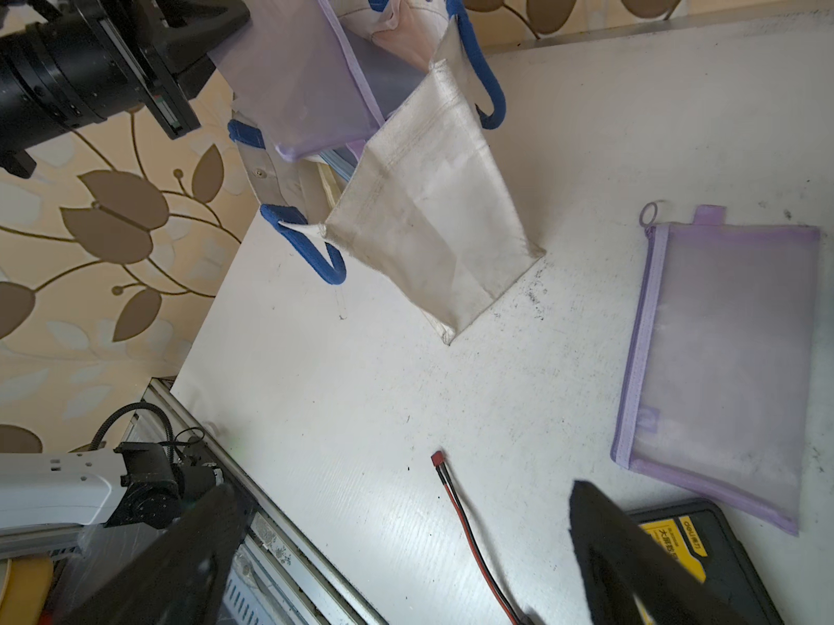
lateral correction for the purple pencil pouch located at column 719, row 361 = Right.
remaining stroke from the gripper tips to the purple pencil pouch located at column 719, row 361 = 19.0 cm.
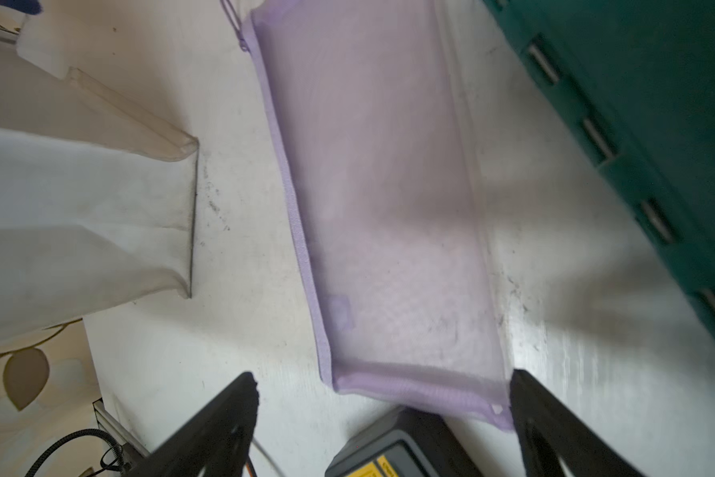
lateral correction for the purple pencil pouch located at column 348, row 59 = Left.
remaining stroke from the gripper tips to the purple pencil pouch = 9.6 cm.
